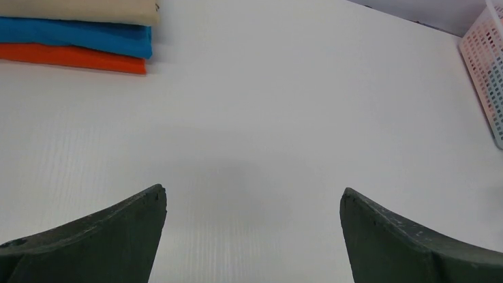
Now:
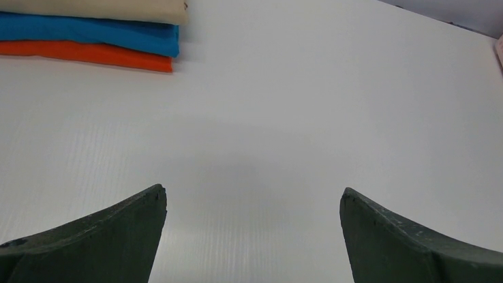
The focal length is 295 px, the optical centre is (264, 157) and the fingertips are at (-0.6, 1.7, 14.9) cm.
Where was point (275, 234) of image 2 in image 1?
[262, 234]
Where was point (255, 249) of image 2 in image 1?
[243, 248]
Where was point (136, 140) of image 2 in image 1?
[112, 144]
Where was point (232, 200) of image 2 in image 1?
[217, 202]
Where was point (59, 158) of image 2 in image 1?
[31, 165]
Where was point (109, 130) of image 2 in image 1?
[83, 135]
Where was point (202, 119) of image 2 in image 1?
[179, 121]
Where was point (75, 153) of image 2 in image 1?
[48, 159]
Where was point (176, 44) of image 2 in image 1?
[149, 46]
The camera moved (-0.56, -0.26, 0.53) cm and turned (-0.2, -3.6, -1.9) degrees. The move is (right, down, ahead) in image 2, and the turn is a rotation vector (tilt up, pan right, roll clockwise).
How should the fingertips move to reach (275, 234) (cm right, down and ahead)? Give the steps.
In image 1: (262, 234)
Lens distortion: small
Corrected for the turn = (262, 234) rotated by (0.2, 3.6, 1.9) degrees = (278, 233)
Disparity in x = 278 - 275 = 3 px, too small to triangulate
Depth by eye: about 34.1 cm
Right of the camera = (x - centre x) * depth / focal length = (275 - 264) * 34.1 / 295 = 1.3 cm
Down from the camera = (y - centre y) * depth / focal length = (234 - 157) * 34.1 / 295 = 8.9 cm
From the fingertips = (right, down, depth) - fingertips = (1.3, 8.9, 34.1) - (-0.6, 1.7, 14.9) = (1.9, 7.2, 19.2) cm
Between the fingers? no
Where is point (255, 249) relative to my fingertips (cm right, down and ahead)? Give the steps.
In image 1: (243, 248)
Lens distortion: small
Corrected for the turn = (243, 248) rotated by (0.2, 3.6, 1.9) degrees = (259, 246)
Disparity in x = 259 - 255 = 4 px, too small to triangulate
Depth by eye: about 32.9 cm
Right of the camera = (x - centre x) * depth / focal length = (255 - 264) * 32.9 / 295 = -1.0 cm
Down from the camera = (y - centre y) * depth / focal length = (249 - 157) * 32.9 / 295 = 10.3 cm
From the fingertips = (right, down, depth) - fingertips = (-1.0, 10.3, 32.9) - (-0.6, 1.7, 14.9) = (-0.4, 8.6, 18.0) cm
Between the fingers? no
